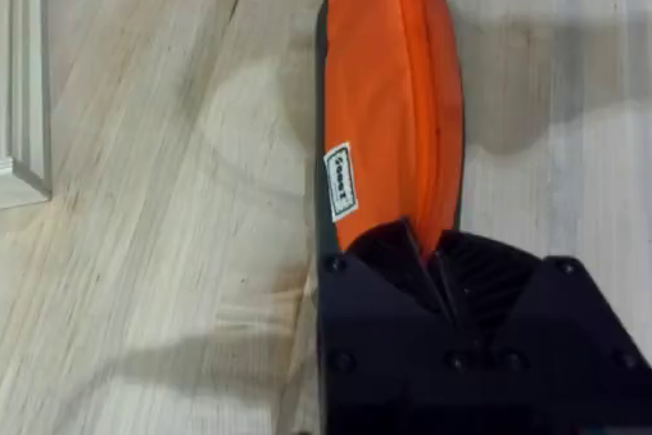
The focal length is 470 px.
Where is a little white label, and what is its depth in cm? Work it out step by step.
Location: (339, 157)
Edge pixels: (336, 148), (345, 215)
Size in pixels = √((345 − 336)² + (215 − 148)²) = 68 px
Physical size ≈ 3.4 cm
Distance = focal length × physical size / size in pixels = 470 × 3.4 / 68 = 23.5 cm
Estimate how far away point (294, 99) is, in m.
0.31
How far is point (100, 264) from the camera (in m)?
0.27
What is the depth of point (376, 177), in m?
0.21
